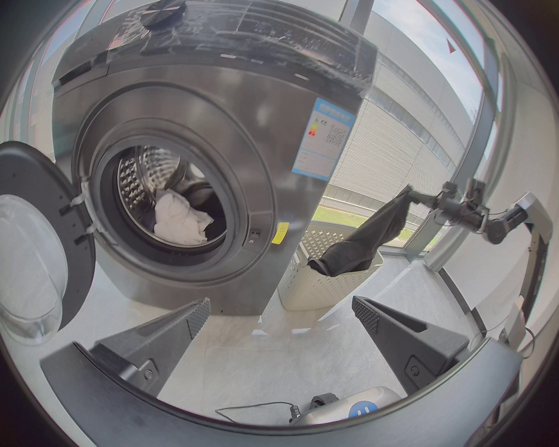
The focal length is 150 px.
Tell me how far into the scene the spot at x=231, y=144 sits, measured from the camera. 0.195 meters
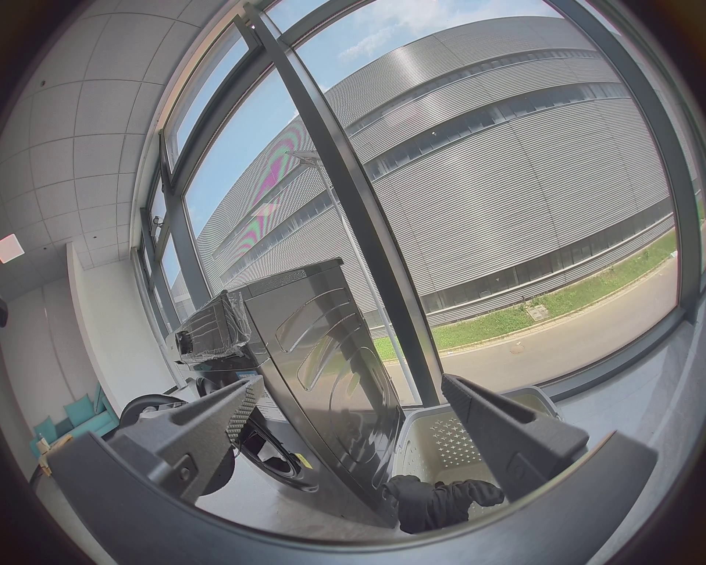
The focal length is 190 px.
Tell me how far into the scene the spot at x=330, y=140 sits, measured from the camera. 0.529 meters
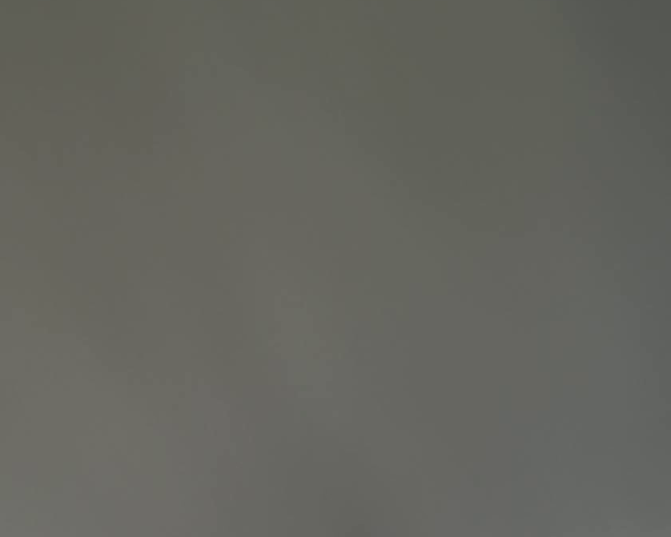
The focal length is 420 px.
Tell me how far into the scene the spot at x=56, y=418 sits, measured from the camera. 0.186 meters
